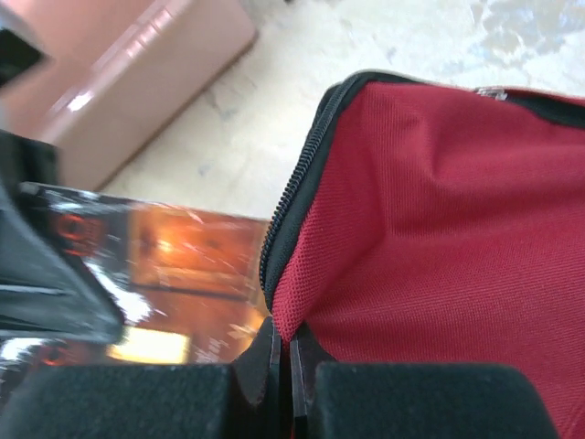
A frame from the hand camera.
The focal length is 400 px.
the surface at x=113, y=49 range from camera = 382 millimetres
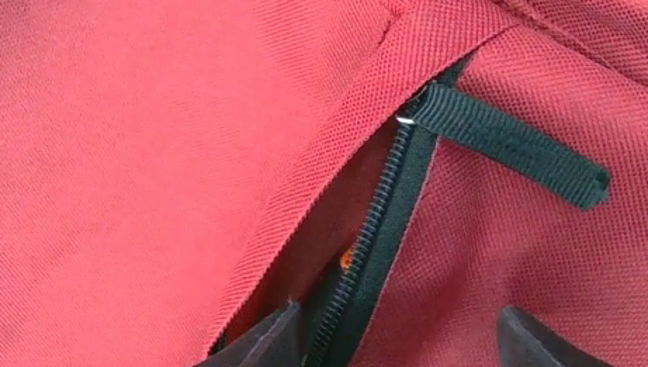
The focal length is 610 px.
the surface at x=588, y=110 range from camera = 129 millimetres
